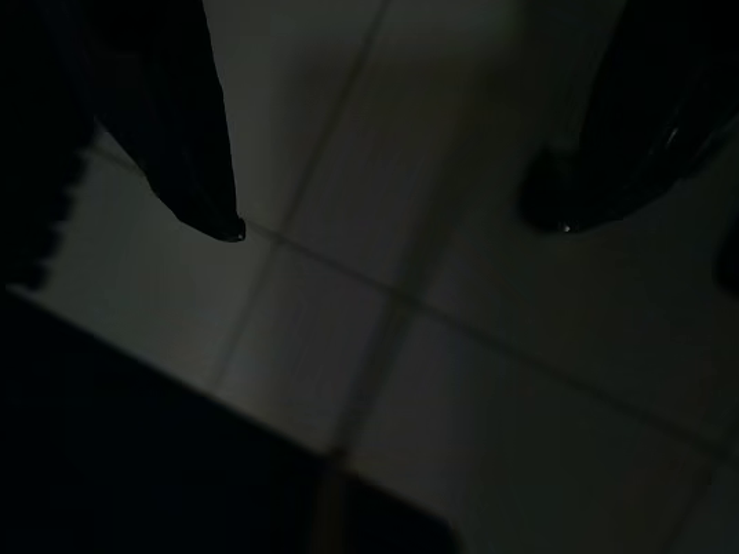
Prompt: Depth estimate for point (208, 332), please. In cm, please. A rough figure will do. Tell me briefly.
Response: The camera is 72 cm from point (208, 332).

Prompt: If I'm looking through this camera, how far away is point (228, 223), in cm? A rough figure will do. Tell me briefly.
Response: The depth is 11 cm.

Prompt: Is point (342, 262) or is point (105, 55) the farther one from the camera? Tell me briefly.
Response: Point (342, 262) is more distant.

